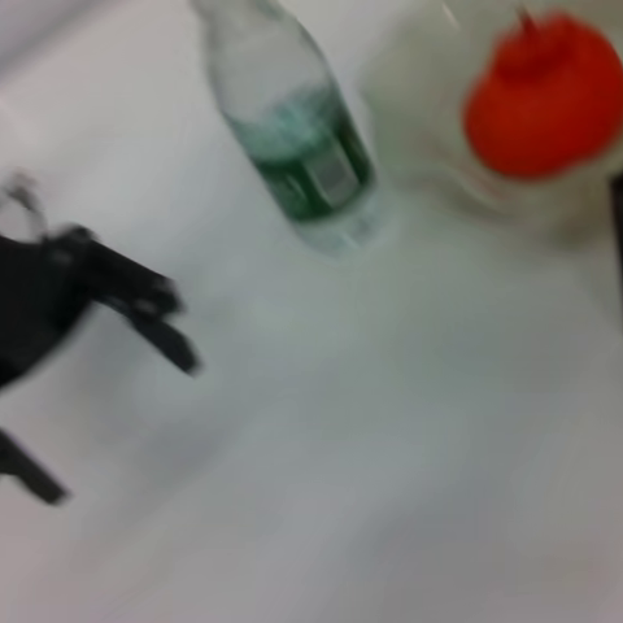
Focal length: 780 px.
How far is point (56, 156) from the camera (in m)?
0.593
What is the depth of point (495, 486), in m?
0.333
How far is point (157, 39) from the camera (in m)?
0.641
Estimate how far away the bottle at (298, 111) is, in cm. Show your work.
True size ≈ 5.5 cm
Edge pixels: (239, 141), (338, 92)
Size in the image = √((338 − 239)² + (141 − 92)²) = 110 px
Distance from the camera = focal length × true size ÷ size in the image = 780 × 5.5 ÷ 110 = 39.0 cm
